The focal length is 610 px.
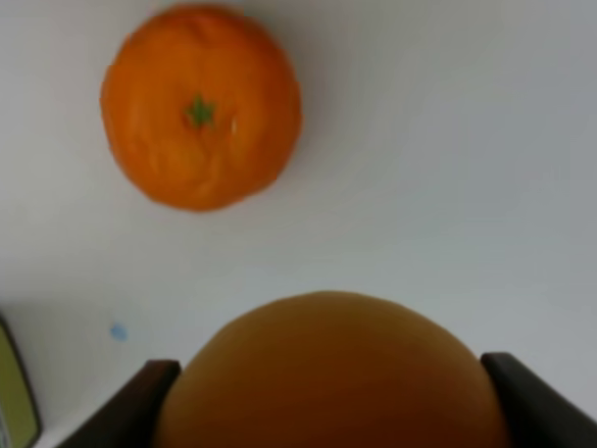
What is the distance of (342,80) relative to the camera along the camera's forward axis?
272 mm

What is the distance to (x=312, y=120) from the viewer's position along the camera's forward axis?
0.899ft

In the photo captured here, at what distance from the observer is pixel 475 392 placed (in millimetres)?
95

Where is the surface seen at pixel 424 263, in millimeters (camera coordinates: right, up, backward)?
(59, -19, -286)

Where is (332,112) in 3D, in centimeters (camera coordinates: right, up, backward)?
(1.5, 4.9, -27.4)

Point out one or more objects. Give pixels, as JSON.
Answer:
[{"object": "orange", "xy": [199, 106]}, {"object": "red-yellow peach-like fruit", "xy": [330, 387]}]

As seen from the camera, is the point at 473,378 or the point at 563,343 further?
the point at 563,343

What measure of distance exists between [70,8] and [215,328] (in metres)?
0.152

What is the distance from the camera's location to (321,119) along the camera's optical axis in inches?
10.79

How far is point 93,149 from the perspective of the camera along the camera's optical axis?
27.3cm

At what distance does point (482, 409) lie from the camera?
93 millimetres

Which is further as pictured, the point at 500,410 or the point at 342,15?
the point at 342,15

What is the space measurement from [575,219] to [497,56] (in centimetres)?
8.3

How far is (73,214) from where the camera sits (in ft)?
0.909

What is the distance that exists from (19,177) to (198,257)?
84 millimetres

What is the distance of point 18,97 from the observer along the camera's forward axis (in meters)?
0.268

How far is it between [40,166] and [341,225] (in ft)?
0.444
